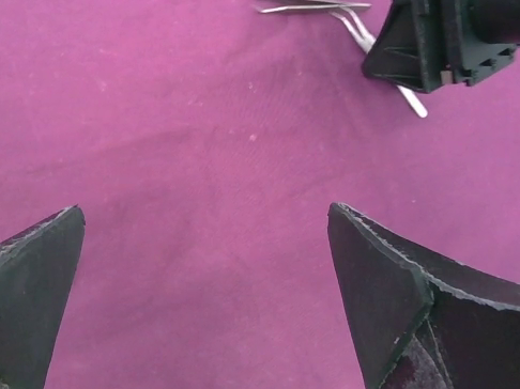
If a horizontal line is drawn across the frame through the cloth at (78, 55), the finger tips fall below it.
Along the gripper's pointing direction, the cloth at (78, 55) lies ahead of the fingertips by 14.4 centimetres.
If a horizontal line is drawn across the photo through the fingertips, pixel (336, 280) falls below it.
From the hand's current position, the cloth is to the left.
